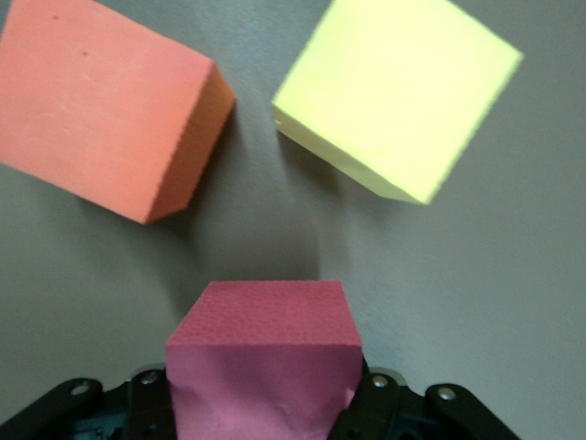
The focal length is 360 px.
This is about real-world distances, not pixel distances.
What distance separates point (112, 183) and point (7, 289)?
0.115 meters

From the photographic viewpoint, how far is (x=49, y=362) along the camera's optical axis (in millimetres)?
186

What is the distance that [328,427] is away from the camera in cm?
11.4

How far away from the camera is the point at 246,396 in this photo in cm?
11.1

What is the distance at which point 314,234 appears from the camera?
7.20 inches

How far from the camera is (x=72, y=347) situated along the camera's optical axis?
0.186 meters

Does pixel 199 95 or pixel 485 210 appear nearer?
pixel 199 95

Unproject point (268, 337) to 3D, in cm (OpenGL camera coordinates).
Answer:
(-0.9, -3.6, -11.3)

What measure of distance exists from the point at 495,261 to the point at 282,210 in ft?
0.388

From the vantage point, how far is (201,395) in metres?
0.111

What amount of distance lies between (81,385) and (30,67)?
0.327ft

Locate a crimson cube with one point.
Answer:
(263,362)

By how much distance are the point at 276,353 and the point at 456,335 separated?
5.12 inches

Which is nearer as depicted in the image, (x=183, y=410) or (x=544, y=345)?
(x=183, y=410)

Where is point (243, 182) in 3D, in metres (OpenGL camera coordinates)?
(-0.026, 0.020, -0.177)

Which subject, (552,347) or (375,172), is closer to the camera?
(375,172)

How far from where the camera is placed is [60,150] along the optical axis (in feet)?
0.378

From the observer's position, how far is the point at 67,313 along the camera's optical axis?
18.3 centimetres
